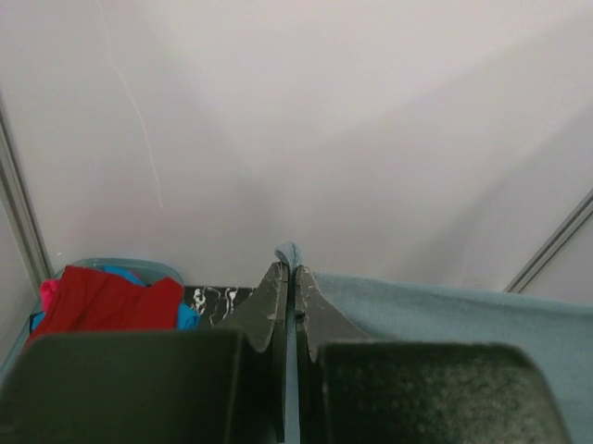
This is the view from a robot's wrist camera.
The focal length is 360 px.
Is point (297, 64) more remote from the camera than the red tee seen at (102, 298)? (Y/N)
Answer:
N
What's the camera-distance offset of the pink tee seen at (46, 294) beyond point (275, 319)? Round it. Write numbers in words.
Answer:
Fifty-seven centimetres
Depth estimate for the teal-blue plastic basket seen at (139, 263), please. Round it. Write numbers in words.
Answer:
Seventy-seven centimetres
What distance separates point (87, 233) from the camera? Round it. Write numbers in words.
Answer:
Seventy-one centimetres
depth of point (296, 124)
Round it. Write numbers in words.
Answer:
Sixty-two centimetres
closer one? point (289, 232) / point (32, 160)
Answer:
Point (32, 160)
what is distance of the bright blue tee seen at (188, 317) to the camera
Round it. Write numbers in words.
Answer:
Sixty-five centimetres
